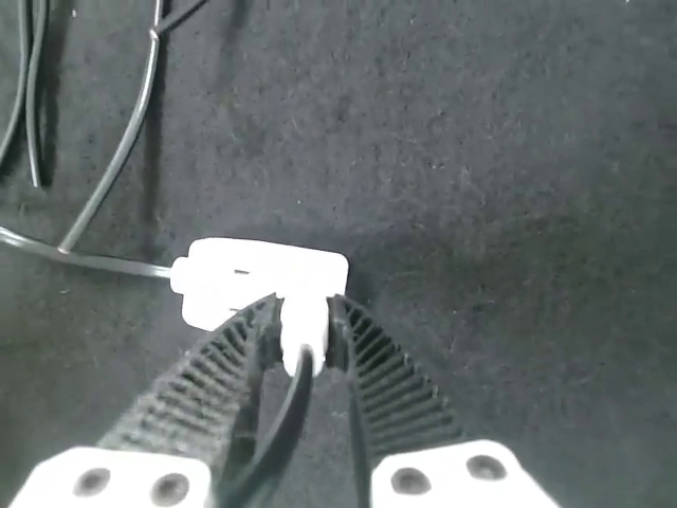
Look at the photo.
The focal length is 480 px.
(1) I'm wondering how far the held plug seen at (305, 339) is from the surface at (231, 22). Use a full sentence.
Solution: The straight-line distance between the surface at (231, 22) and the held plug seen at (305, 339) is 108 mm.
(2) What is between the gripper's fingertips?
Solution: A small white connector
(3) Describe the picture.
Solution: A gripper with dark ridged fingers holds a small white piece with a dark cord against a white block with a grey cord, on a dark fabric-like surface.
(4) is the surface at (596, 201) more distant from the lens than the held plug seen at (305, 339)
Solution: Yes
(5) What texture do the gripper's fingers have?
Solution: Ridged
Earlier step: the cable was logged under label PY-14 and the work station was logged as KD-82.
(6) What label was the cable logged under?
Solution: PY-14
